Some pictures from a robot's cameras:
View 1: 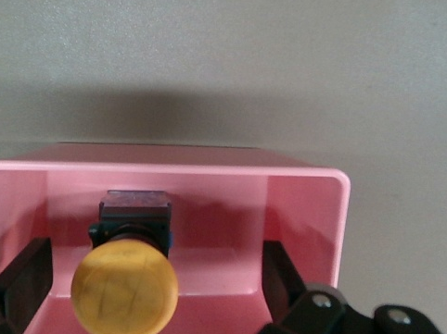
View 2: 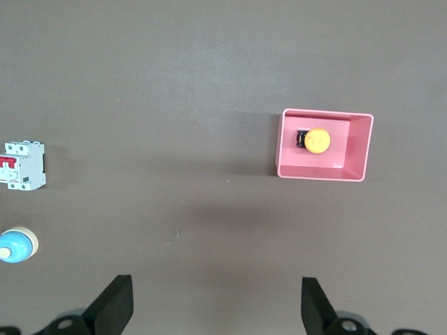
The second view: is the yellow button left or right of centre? Right.
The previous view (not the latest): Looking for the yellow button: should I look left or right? Left.
